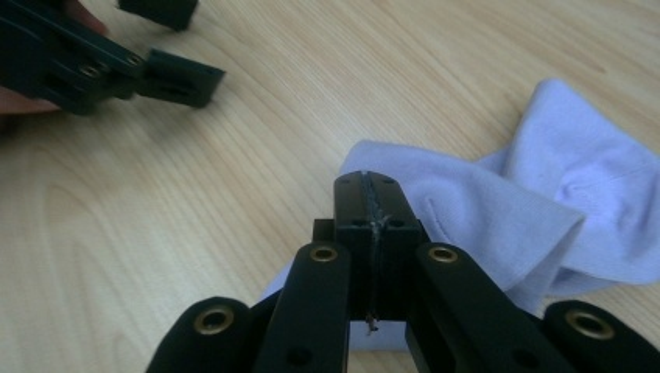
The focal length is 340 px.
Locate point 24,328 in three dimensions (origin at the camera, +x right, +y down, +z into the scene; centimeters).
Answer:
(-13.0, 6.1, 14.3)

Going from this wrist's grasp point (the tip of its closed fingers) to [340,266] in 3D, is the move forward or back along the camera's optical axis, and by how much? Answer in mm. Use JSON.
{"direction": "back", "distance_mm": 43}

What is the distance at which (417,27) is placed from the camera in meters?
0.216

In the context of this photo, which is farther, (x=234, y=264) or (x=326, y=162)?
(x=326, y=162)

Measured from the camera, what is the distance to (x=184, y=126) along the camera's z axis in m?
0.187

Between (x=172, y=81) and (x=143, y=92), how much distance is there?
0.014 metres

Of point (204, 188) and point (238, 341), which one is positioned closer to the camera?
point (238, 341)

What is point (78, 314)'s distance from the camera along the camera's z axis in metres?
0.145

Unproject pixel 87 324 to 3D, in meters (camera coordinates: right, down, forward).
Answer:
(-0.103, 0.059, 0.143)

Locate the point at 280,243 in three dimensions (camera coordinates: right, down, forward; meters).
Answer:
(-0.022, 0.026, 0.157)

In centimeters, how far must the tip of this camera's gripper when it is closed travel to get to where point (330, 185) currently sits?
5.7

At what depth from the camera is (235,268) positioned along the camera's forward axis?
0.152 metres

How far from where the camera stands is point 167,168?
0.175m

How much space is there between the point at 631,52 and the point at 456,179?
0.166 m

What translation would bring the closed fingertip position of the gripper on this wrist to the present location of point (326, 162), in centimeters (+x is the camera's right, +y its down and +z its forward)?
(-1.1, -1.9, 6.2)

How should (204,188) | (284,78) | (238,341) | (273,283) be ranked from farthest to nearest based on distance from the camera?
1. (284,78)
2. (204,188)
3. (273,283)
4. (238,341)

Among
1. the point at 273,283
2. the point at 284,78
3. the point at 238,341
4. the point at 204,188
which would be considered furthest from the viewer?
the point at 284,78

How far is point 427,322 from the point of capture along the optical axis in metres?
0.071

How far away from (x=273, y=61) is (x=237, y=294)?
0.449ft

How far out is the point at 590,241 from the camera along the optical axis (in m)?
0.131

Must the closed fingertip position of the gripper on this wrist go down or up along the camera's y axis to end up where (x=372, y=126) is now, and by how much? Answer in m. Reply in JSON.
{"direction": "up", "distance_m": 0.039}

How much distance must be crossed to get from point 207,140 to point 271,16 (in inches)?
3.99

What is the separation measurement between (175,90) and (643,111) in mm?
248

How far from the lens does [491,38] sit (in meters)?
0.210

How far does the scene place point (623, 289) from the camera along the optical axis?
14.4 centimetres

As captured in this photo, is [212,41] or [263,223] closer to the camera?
[263,223]

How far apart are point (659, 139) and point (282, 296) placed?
8.58 inches
